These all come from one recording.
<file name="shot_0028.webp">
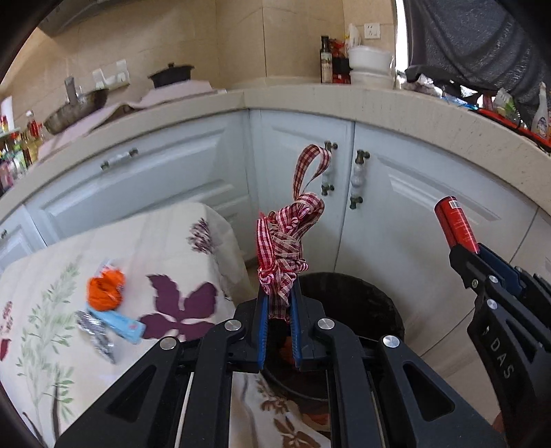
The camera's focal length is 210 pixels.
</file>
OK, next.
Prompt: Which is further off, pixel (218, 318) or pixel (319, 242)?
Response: pixel (319, 242)

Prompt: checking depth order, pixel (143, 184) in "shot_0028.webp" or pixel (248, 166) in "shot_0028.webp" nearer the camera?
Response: pixel (143, 184) in "shot_0028.webp"

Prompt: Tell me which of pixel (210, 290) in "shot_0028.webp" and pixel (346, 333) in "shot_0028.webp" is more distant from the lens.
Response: pixel (210, 290) in "shot_0028.webp"

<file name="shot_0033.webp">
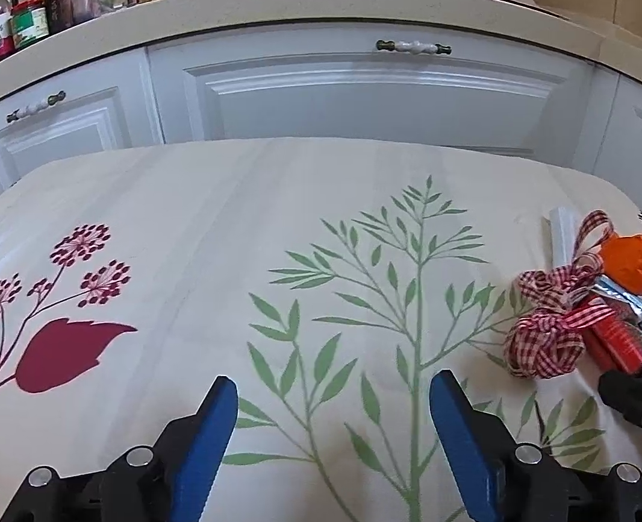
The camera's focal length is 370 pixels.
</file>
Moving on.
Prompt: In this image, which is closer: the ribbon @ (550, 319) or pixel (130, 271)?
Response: the ribbon @ (550, 319)

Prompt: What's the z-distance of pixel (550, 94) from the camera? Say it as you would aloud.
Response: twenty-two inches

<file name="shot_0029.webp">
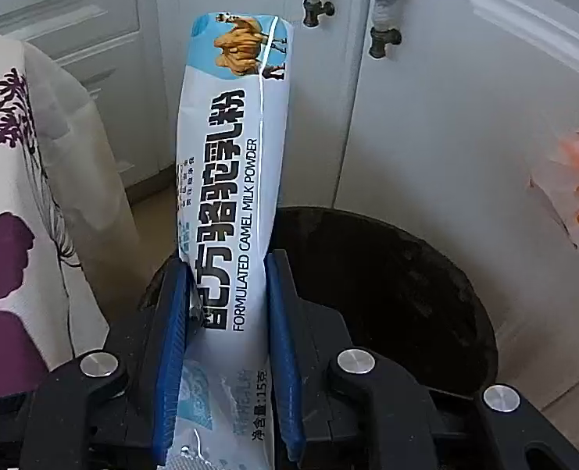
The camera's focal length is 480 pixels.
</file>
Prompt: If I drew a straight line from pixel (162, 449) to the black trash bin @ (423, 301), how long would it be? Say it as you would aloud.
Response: fifteen inches

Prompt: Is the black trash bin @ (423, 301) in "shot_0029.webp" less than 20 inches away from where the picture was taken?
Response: yes

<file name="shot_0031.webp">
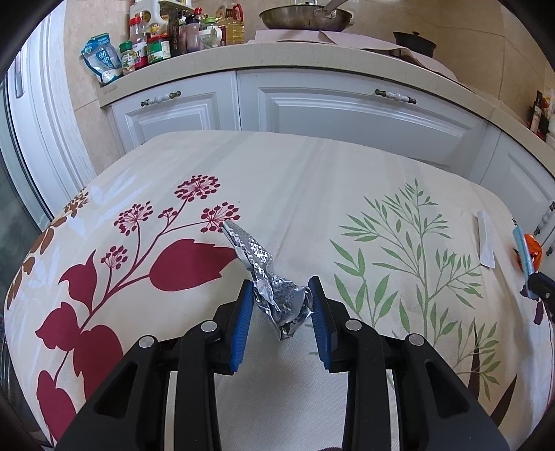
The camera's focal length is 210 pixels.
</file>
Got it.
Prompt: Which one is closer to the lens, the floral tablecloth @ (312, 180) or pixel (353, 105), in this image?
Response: the floral tablecloth @ (312, 180)

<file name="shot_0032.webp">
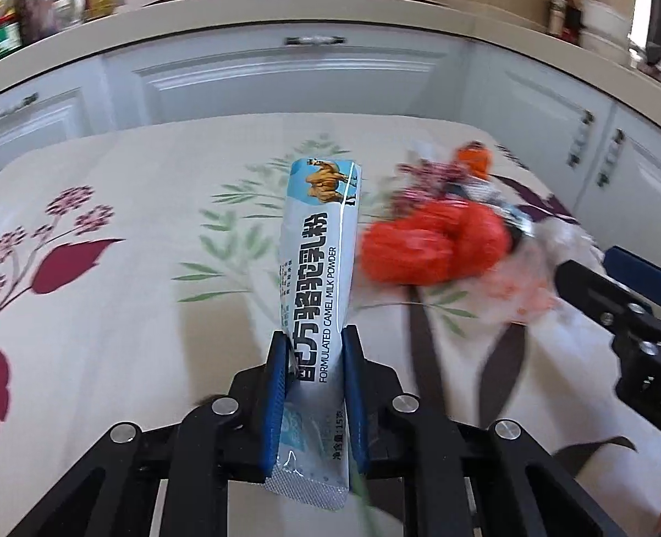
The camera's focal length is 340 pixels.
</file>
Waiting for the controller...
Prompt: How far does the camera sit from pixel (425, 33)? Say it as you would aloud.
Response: twenty-three inches

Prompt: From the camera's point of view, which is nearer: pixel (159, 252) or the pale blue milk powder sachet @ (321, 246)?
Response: the pale blue milk powder sachet @ (321, 246)

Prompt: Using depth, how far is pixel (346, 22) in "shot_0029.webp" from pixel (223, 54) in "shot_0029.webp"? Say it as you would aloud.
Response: twelve inches

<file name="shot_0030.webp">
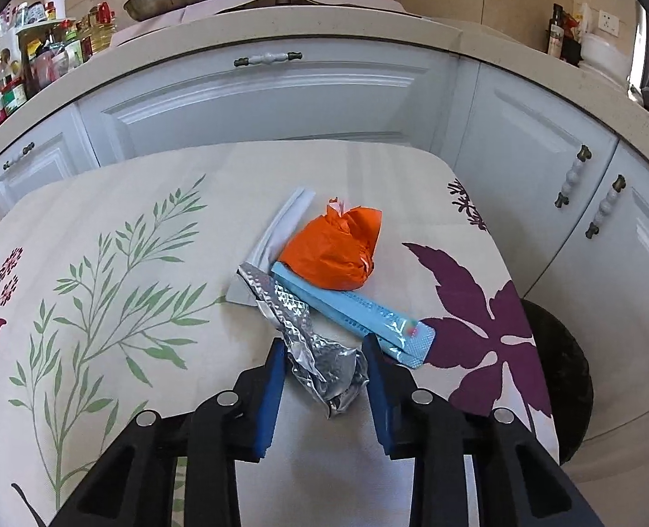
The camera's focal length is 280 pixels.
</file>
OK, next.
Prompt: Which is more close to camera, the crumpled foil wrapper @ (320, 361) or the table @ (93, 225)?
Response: the crumpled foil wrapper

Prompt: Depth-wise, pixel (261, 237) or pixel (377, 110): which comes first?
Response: pixel (261, 237)

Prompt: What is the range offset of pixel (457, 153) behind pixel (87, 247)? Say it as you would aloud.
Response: sixteen inches

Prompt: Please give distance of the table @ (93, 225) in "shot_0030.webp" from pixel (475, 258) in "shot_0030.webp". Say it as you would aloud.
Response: thirteen inches

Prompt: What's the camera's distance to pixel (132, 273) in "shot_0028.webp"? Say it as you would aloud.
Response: eight inches

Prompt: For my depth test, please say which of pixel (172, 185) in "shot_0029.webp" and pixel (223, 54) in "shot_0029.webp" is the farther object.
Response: pixel (172, 185) in "shot_0029.webp"

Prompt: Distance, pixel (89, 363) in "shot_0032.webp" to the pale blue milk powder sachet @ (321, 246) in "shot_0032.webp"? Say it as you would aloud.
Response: six inches

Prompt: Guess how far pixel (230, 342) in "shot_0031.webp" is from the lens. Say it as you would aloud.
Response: three inches

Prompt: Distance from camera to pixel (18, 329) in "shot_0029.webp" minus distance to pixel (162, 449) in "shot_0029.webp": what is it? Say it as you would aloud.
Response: three inches

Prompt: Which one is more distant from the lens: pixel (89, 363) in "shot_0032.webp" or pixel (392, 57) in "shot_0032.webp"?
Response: pixel (392, 57) in "shot_0032.webp"

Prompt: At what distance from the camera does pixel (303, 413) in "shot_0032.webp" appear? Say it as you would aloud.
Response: four inches

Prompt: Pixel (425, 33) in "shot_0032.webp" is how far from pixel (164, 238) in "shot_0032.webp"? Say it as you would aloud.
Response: twenty-eight inches

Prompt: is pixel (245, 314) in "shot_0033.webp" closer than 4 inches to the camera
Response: no

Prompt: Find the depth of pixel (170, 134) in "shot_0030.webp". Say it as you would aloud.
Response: seventeen inches

